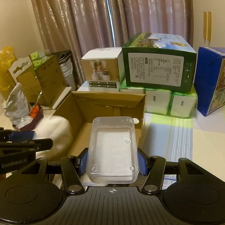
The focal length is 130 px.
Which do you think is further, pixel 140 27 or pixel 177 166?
pixel 140 27

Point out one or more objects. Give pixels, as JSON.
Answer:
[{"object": "clear plastic container", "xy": [113, 149]}]

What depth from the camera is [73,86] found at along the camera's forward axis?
1635mm

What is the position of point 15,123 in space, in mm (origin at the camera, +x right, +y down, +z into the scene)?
(-812, 78, 866)

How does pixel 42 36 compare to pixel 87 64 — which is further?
pixel 42 36

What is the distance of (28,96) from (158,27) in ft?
4.59

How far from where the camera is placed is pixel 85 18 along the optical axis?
1141mm

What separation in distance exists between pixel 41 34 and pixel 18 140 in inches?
72.31

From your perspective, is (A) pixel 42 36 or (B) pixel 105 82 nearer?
(B) pixel 105 82

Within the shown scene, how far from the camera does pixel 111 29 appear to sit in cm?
116.6

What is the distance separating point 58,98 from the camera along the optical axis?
124.1cm

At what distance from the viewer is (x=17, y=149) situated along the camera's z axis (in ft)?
0.36

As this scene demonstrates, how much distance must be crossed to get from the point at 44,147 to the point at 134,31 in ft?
4.40

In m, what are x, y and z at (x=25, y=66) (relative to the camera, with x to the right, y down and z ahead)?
(-0.958, -0.520, 1.143)

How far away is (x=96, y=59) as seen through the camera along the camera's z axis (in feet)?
1.33

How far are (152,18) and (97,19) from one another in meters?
0.57

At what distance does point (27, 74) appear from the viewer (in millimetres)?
899

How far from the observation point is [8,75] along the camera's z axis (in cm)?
96.8
